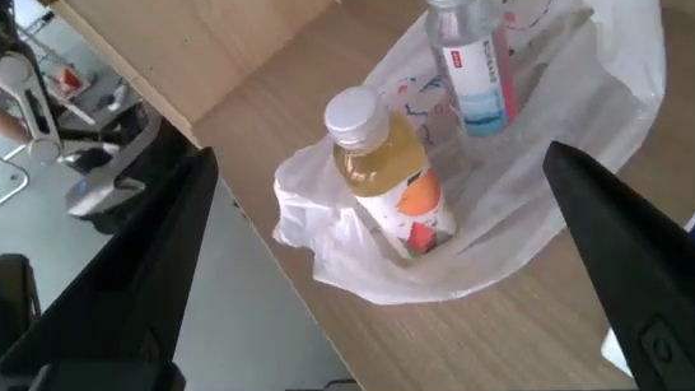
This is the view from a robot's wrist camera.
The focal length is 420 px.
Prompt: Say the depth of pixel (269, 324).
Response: I'd say 133.3 centimeters.

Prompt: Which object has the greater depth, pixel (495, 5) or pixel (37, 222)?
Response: Pixel (37, 222) is deeper.

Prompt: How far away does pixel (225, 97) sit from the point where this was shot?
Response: Estimated at 67.1 centimeters.

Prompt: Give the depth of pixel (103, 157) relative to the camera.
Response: Around 183.7 centimeters.

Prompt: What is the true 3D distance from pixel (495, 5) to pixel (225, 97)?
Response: Roughly 48.5 centimeters.

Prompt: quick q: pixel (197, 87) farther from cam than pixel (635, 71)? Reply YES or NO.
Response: YES

